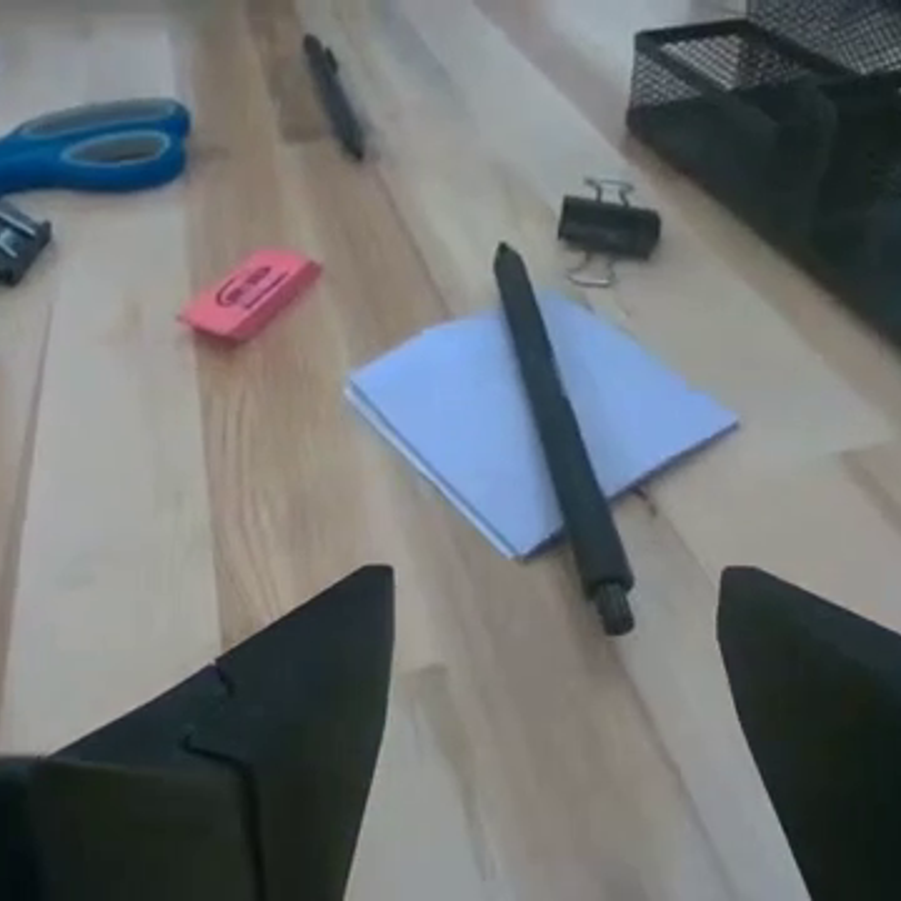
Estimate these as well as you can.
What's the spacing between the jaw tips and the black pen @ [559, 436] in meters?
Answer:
0.089
